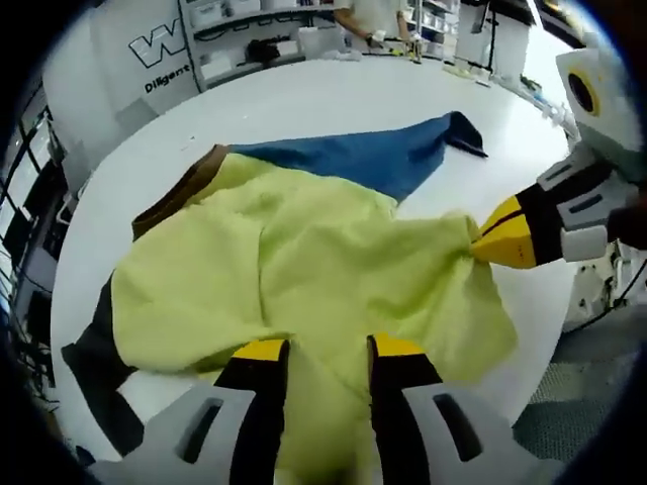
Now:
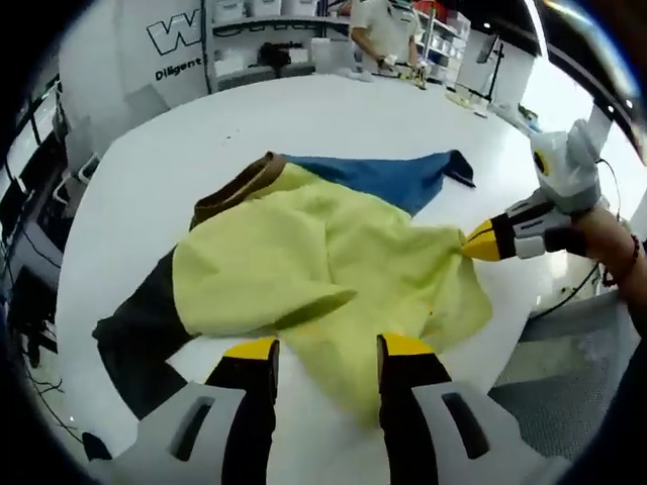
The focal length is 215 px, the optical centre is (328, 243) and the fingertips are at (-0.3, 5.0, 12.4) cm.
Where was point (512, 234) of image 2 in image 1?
[557, 223]
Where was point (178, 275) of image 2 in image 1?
[116, 303]
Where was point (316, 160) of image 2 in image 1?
[271, 143]
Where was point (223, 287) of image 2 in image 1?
[155, 320]
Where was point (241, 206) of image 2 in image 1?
[176, 216]
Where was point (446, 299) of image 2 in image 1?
[446, 328]
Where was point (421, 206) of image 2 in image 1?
[410, 188]
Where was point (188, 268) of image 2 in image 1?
[125, 296]
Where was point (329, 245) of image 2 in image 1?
[264, 260]
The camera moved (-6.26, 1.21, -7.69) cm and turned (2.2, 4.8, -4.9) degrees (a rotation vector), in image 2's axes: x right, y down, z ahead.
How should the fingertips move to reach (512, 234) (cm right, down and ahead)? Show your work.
Match in image 1: (557, 223)
Lens distortion: too large to triangulate
Depth ≈ 15.5 cm
Right of the camera ≈ 18.3 cm
Down from the camera ≈ -0.8 cm
From the fingertips = (right, down, depth) − fingertips = (18.3, -0.8, 15.5) − (-0.3, 5.0, 12.4) = (18.6, -5.8, 3.1) cm
Between the fingers? no
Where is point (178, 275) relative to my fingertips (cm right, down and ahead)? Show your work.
Match in image 1: (116, 303)
Lens distortion: too large to triangulate
Depth ≈ 18.0 cm
Right of the camera ≈ -15.4 cm
Down from the camera ≈ 3.3 cm
From the fingertips = (right, down, depth) − fingertips = (-15.4, 3.3, 18.0) − (-0.3, 5.0, 12.4) = (-15.1, -1.7, 5.6) cm
Between the fingers? no
